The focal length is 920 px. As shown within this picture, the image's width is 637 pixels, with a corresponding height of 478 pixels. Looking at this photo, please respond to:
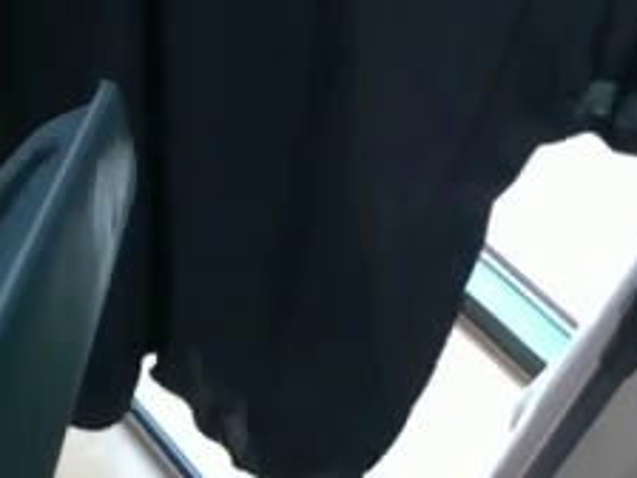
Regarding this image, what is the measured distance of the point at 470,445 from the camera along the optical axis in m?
1.345

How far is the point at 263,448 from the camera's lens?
739 millimetres

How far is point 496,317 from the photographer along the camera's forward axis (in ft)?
4.619

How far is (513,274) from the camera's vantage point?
144.5 centimetres
